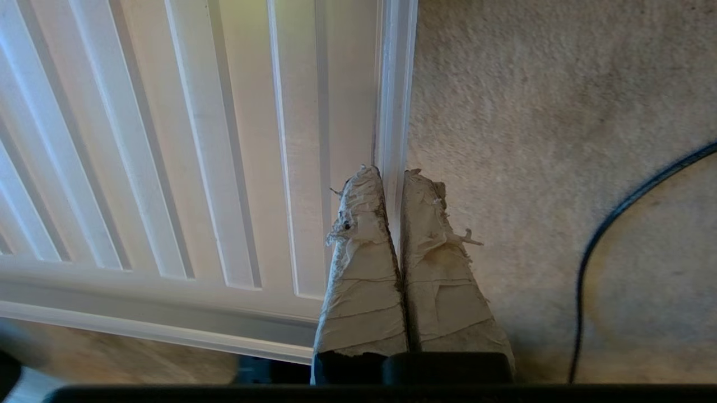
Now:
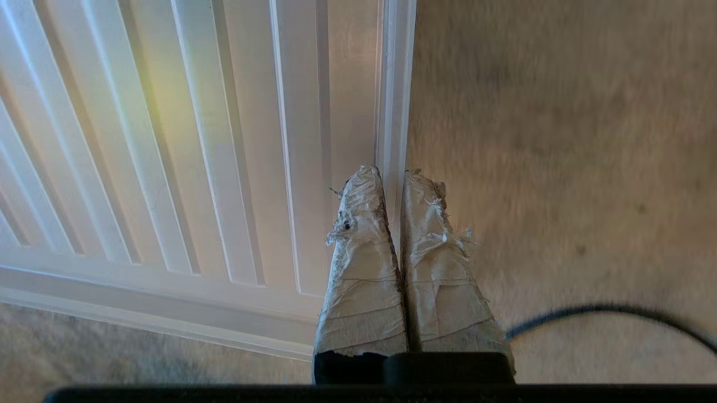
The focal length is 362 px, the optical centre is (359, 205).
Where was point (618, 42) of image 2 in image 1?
out of view
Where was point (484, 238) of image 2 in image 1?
[609, 72]
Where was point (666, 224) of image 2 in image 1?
out of view
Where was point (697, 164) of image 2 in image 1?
out of view
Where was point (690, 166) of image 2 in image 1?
out of view
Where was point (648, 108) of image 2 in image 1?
out of view
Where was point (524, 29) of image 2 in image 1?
out of view
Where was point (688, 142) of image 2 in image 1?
out of view
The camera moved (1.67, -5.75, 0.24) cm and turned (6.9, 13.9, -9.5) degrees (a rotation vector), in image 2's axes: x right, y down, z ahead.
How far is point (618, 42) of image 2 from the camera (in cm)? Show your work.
Match in image 1: out of view, so can't triangulate
Estimated depth: about 20.0 cm
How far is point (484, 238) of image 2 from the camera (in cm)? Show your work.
Match in image 1: (609, 72)
Lens distortion: small
Without the rotation = (609, 72) rotated by (-6.9, -13.9, 9.5) degrees = (503, 162)
Disparity in y = 162 - 238 = -76 px
Pixels from centre = 162 - 205 = -43 px
Depth = (focal length * move down - pixels from centre * move ahead) / disparity = (362 * (-5.75) - (-43) * 0.24) / (-76) = (-2081.5 - (-10.32)) / (-76) = -2071.18 / (-76) = 27.3 cm
